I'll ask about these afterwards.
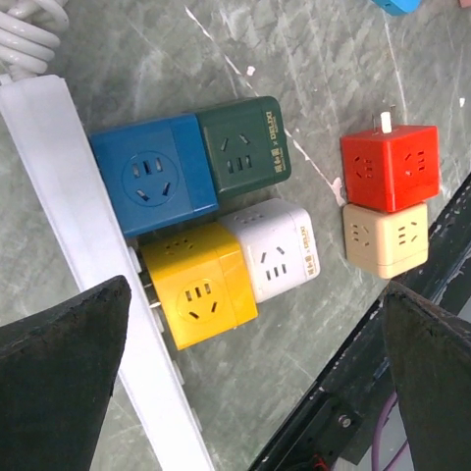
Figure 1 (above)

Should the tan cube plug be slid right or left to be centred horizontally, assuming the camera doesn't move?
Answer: left
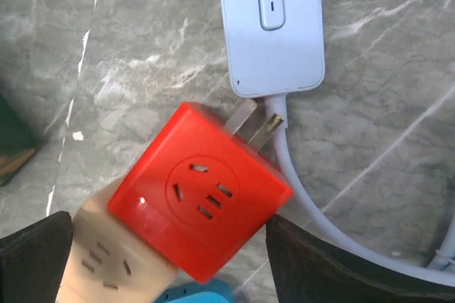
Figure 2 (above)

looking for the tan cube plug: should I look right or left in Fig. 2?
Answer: left
